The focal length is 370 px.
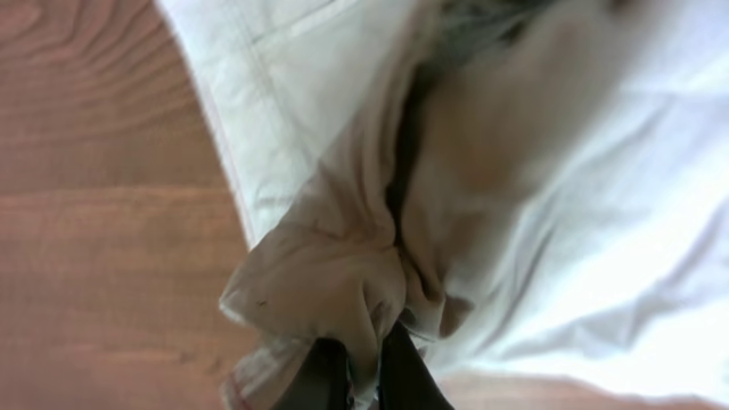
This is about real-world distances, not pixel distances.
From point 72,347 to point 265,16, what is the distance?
1.303 feet

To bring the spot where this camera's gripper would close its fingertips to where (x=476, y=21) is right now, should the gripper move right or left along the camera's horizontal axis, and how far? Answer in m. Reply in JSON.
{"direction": "right", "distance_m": 0.050}

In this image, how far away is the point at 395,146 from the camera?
188 millimetres

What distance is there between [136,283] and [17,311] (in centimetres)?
18.3

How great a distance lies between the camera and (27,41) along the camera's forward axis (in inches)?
9.29

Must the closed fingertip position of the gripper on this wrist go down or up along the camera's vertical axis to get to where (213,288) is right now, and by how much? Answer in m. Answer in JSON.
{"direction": "down", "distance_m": 0.030}

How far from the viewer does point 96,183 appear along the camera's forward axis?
0.895ft

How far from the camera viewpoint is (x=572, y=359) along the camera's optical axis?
215 millimetres

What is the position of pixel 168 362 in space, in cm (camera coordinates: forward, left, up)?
(34.3, 18.6, -14.7)

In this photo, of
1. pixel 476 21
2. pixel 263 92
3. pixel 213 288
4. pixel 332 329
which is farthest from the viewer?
pixel 213 288

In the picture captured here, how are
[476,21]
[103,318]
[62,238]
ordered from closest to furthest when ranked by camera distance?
[476,21], [62,238], [103,318]

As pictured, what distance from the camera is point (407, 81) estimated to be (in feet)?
0.596

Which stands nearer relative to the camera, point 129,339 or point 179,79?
point 179,79

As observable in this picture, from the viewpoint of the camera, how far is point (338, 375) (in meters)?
0.071

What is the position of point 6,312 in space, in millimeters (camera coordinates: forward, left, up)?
(382, 375, -111)

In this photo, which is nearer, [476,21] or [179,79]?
[476,21]

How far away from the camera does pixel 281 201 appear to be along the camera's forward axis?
0.232 metres

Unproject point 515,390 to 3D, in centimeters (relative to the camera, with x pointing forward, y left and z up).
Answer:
(23.6, -9.6, -11.9)

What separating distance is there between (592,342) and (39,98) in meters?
0.389

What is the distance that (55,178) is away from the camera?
0.281m

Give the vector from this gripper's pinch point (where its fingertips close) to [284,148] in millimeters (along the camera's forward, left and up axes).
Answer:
(123, 48, 68)

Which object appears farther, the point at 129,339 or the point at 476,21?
the point at 129,339

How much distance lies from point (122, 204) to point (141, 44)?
0.121 metres

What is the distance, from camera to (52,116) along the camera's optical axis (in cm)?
25.7

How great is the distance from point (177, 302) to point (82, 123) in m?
0.151

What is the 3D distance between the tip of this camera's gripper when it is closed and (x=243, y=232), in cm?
18.1
